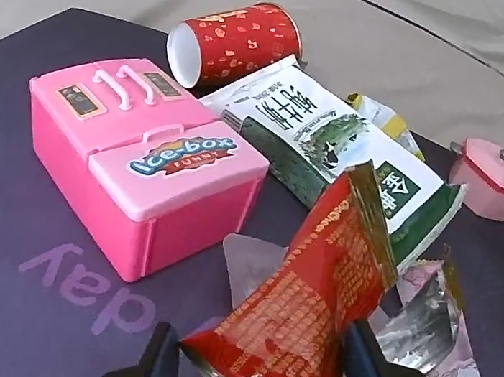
Which thirds line would the pink box at column 149, row 169 have to cross the centre of the frame to reach: right or left?
a) right
b) left
Answer: a
Should someone behind the camera, looking the same way, grab the pink box at column 149, row 169 with their left or right hand if they want to reach across their body?
a) right
b) left
Answer: a
